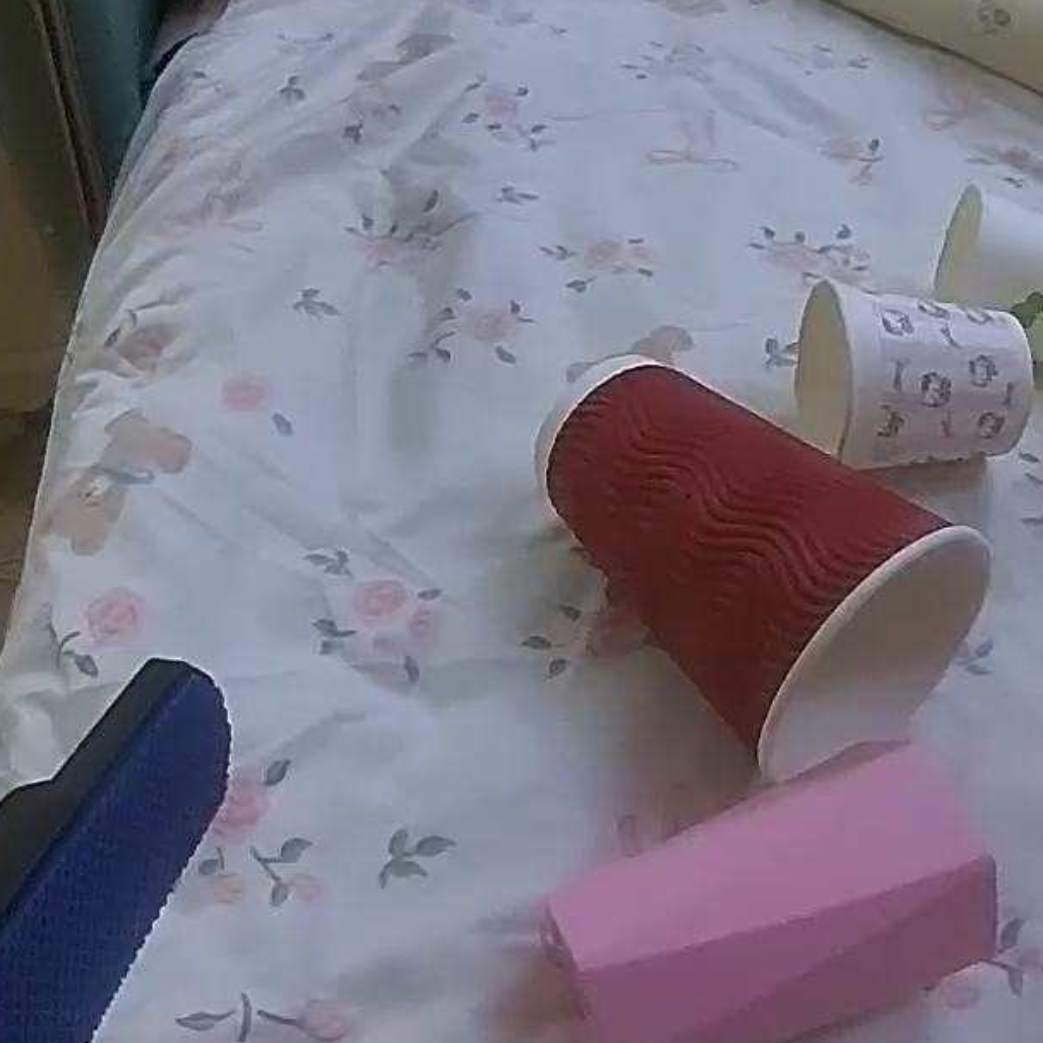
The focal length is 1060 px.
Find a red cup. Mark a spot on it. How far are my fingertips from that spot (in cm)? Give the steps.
Where the fingertips would meet: at (670, 645), depth ≈ 13.1 cm
Red cup: at (814, 605), depth ≈ 24.4 cm
Forward = object depth − fingertip depth = 24.4 − 13.1 = 11.3 cm
Right of the fingertips ≈ 3.4 cm
Down from the fingertips ≈ 2.1 cm
Straight-line distance = √(forward² + right² + down²) = √(11.3² + 3.4² + 2.1²) = 12.0 cm
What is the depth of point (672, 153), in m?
0.53
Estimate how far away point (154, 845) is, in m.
0.09
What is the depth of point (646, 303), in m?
0.44
